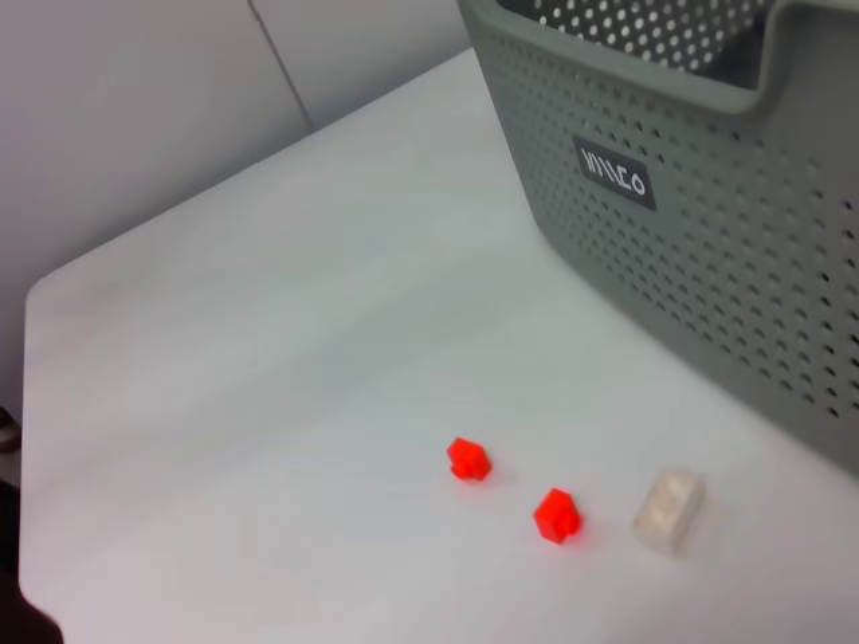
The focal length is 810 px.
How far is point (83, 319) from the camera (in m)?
0.64
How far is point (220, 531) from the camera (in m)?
0.41
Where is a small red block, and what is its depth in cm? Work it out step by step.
Position in the image: (559, 519)
Opposite edges: (542, 502), (574, 533)
Size in pixels = sqrt((574 - 542)^2 + (533 - 502)^2) = 45 px
Real size ≈ 1.8 cm
Distance from the camera = focal length * real size / size in pixels = 810 * 1.8 / 45 = 32.4 cm
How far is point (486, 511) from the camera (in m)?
0.36
